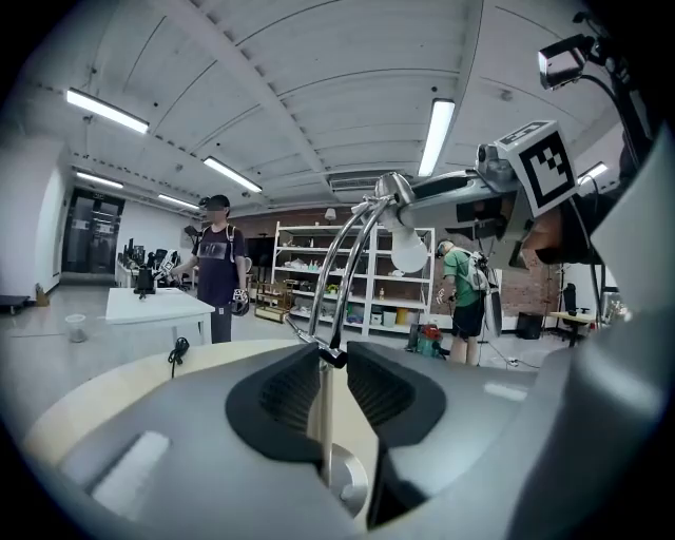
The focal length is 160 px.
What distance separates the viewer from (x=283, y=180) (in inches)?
115.36

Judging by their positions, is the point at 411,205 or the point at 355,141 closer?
the point at 411,205

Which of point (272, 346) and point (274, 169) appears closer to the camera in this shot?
point (272, 346)

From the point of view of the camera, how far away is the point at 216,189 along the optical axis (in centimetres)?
343.9

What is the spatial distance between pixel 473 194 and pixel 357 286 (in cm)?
320.5

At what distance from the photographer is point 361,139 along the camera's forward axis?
74.42 inches

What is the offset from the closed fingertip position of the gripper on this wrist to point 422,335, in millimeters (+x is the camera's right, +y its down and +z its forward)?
(1134, 833, 1640)

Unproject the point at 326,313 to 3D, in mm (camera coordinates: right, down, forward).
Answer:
(-110, 955, 3075)

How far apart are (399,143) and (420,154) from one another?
0.410 m

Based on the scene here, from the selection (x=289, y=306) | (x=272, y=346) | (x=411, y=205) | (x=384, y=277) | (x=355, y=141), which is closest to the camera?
(x=411, y=205)

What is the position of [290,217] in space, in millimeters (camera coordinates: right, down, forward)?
(-1095, -1278, 4038)

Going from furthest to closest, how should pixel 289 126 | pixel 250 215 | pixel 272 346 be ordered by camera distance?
pixel 250 215
pixel 289 126
pixel 272 346

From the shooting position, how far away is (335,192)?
299.7 centimetres

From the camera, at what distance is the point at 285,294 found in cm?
318.1

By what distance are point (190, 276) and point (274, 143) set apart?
5.036 m

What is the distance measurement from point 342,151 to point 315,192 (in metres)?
1.636

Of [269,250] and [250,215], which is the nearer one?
[269,250]

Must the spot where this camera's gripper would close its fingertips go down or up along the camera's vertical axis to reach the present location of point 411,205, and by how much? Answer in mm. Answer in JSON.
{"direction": "up", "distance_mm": 117}

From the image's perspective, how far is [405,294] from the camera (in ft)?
9.991

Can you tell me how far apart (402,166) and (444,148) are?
0.870 metres

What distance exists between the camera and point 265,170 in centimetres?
279.9

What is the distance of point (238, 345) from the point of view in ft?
1.704

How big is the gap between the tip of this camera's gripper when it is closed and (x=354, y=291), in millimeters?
3219

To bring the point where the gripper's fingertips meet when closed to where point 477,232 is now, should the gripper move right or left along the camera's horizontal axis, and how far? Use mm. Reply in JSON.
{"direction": "right", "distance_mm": 188}

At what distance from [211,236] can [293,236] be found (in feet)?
9.041

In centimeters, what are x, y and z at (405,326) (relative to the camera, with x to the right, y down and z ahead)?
(130.9, 108.0, 257.2)

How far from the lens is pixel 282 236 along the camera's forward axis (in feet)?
12.645
